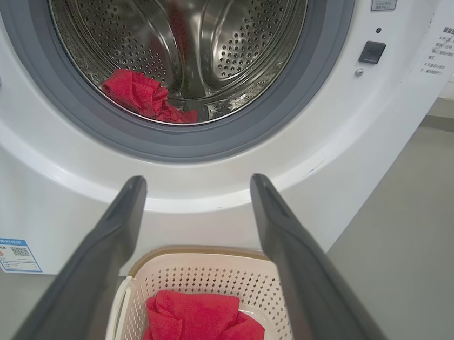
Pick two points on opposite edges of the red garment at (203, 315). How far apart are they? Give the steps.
True span ≈ 16.7 cm
Endpoints: (147, 315), (247, 315)
Apparent span = 247 − 147 = 100 px
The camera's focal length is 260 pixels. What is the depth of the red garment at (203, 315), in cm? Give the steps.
Depth = focal length × true span ÷ apparent span = 260 × 16.7 ÷ 100 = 43.4 cm
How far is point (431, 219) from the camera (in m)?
0.703
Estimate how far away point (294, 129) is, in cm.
32.2
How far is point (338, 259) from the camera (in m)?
0.572
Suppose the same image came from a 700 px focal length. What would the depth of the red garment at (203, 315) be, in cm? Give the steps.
Depth = focal length × true span ÷ apparent span = 700 × 16.7 ÷ 100 = 116.9 cm
